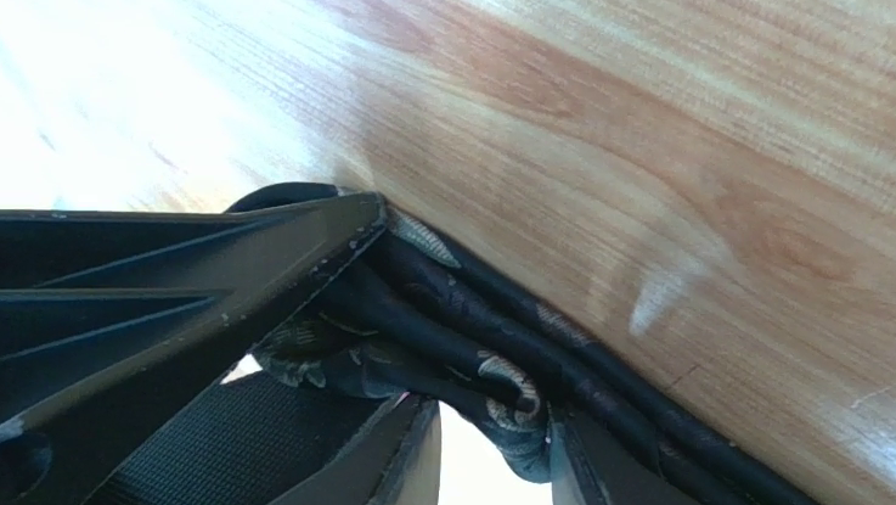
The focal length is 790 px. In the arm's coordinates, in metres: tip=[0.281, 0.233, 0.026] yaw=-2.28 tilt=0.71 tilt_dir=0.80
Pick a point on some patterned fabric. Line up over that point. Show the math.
Patterned fabric: pixel (422, 325)
Going straight down, the gripper lands at: (492, 409)
Offset right in the picture ≈ -0.020 m
Offset up in the picture ≈ 0.008 m
Picture right, in the arm's axes = (cos(yaw), sin(yaw)) = (cos(-2.28), sin(-2.28)) = (-0.651, -0.759)
Picture up, in the arm's axes = (-sin(yaw), cos(yaw)) = (0.759, -0.651)
Move = offset right · picture right + offset up · picture up = -0.020 · (-0.651, -0.759) + 0.008 · (0.759, -0.651) = (0.019, 0.010) m
Goal = tip + move = (0.281, 0.233) + (0.019, 0.010) = (0.300, 0.243) m
Length of the move = √(0.019² + 0.010²) = 0.021 m
Already lined up (within 0.02 m)? 0.021 ≥ 0.02, so no
